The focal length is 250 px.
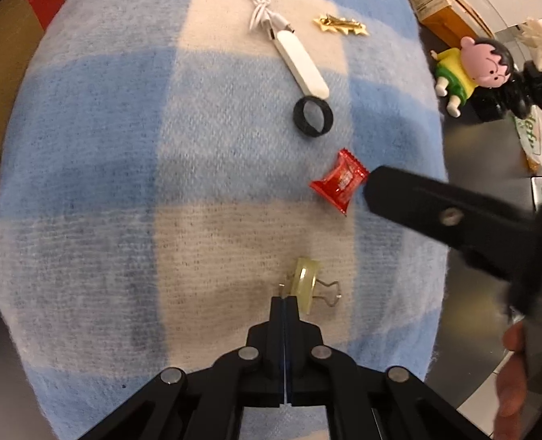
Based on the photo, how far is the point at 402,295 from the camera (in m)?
0.185

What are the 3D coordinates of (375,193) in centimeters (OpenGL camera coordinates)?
(3.7, 1.0, -8.3)

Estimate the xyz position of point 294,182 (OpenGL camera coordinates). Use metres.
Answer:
(0.014, 0.023, -0.152)

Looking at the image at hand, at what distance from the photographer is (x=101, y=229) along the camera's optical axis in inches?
4.49

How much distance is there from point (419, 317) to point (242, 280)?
7.02 inches

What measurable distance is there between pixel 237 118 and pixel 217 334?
0.428 ft

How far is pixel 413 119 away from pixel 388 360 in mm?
226

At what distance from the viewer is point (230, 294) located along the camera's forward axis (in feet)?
0.454

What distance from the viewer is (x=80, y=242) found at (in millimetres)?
109

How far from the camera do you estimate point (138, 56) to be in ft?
0.385

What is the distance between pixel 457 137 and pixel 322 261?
23.8 centimetres

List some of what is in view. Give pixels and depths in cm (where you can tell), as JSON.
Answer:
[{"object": "olive binder clip", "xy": [304, 283], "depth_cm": 14.3}, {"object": "cable", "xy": [261, 1]}, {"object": "blue-and-cream checked blanket", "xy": [95, 175], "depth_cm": 11.3}, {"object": "black ring", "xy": [312, 117]}, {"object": "gold star hair clip", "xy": [341, 24]}]

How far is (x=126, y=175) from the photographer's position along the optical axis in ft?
0.391

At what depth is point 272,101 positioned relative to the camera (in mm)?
147

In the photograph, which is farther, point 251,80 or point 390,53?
point 390,53

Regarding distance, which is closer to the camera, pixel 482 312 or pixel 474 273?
pixel 474 273

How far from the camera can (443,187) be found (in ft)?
0.204

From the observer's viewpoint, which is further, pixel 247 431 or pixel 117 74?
pixel 247 431
